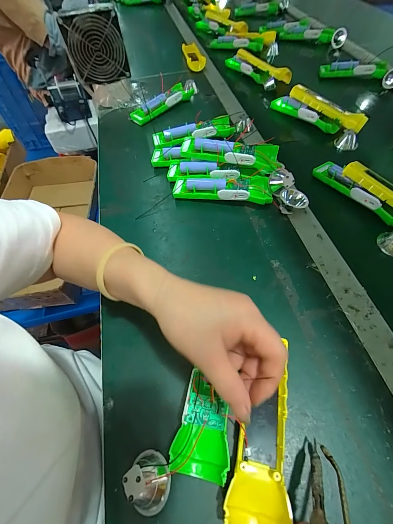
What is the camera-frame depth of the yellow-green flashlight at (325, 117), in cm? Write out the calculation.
Edges: (270, 103), (357, 144)
True size across the view: about 20.4 cm
Size in the image = sqrt((357 - 270)^2 + (144 - 103)^2) = 96 px
Focal length: about 260 px
Depth = focal length * true size / size in the image = 260 * 20.4 / 96 = 55.2 cm
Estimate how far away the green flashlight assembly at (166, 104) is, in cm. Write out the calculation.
Edges: (130, 119), (195, 84)
True size across the view: about 17.5 cm
Size in the image = sqrt((195 - 130)^2 + (119 - 84)^2) = 74 px
Depth = focal length * true size / size in the image = 260 * 17.5 / 74 = 61.5 cm
